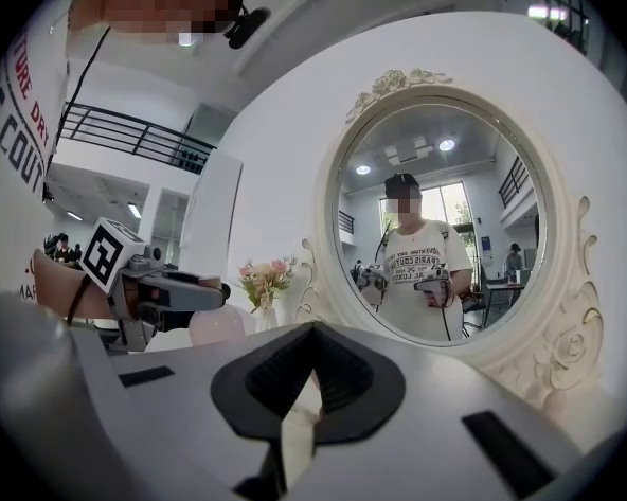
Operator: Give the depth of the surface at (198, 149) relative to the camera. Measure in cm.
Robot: Maybe 290.7 cm.
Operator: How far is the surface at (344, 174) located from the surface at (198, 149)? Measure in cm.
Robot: Best guess: 433.2 cm.
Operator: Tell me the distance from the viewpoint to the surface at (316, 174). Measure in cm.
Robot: Close to 45.9 cm.
